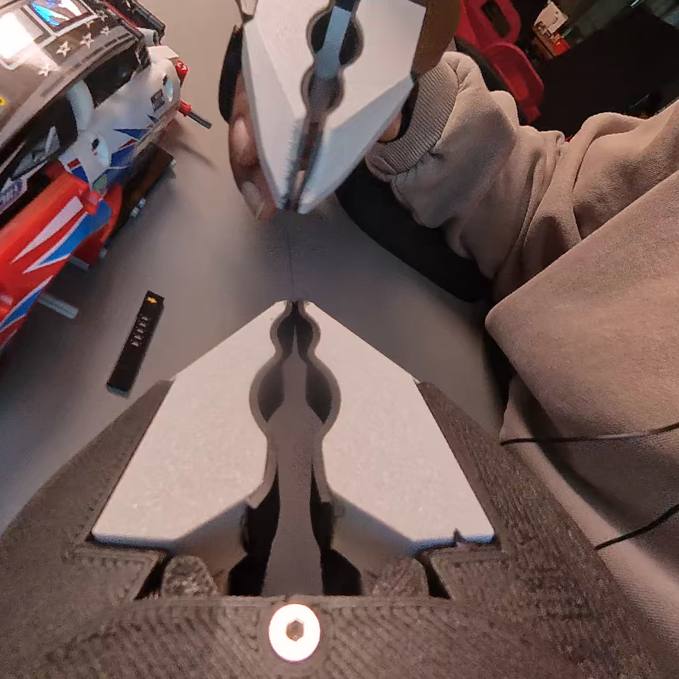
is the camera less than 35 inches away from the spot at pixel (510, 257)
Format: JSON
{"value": true}
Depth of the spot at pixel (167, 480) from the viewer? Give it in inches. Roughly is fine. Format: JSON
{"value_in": 3}
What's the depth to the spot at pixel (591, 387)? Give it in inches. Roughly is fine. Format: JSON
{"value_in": 10}
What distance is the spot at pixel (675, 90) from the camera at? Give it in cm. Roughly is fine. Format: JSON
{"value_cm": 146}
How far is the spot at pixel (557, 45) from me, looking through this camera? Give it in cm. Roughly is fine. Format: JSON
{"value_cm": 433}
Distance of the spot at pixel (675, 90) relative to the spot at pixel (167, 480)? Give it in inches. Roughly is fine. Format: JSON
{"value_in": 76}
